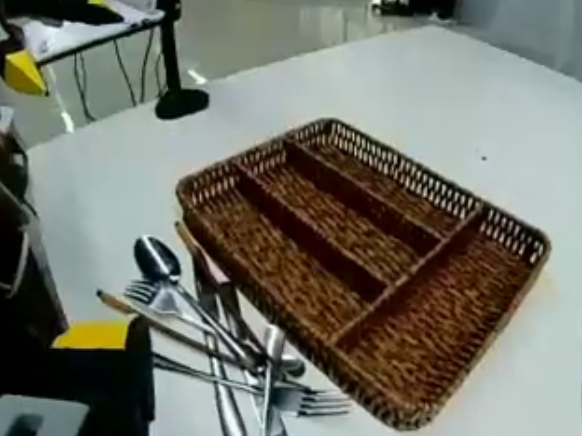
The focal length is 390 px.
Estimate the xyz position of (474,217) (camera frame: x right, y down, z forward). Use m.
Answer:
(0.199, 0.003, 0.399)

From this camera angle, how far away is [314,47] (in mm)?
3139

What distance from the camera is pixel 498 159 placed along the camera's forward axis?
557 millimetres

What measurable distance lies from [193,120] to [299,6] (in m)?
4.24

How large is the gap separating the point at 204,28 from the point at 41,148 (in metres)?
3.46

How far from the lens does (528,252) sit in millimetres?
384

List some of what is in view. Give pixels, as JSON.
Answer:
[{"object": "wicker tray", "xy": [368, 265]}]

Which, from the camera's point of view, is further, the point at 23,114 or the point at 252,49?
the point at 252,49

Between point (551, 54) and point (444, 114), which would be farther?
point (551, 54)

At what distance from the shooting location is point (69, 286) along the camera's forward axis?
15.50 inches

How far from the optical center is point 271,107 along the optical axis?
2.237ft

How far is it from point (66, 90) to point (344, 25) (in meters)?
2.71

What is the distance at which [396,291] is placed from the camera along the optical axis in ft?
1.12

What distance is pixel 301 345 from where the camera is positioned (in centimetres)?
33.6

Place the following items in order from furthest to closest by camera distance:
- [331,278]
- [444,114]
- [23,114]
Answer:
1. [23,114]
2. [444,114]
3. [331,278]

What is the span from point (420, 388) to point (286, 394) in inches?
4.45

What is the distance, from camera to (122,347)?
0.09 metres

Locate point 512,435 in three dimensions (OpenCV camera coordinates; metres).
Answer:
(0.173, 0.196, 0.262)
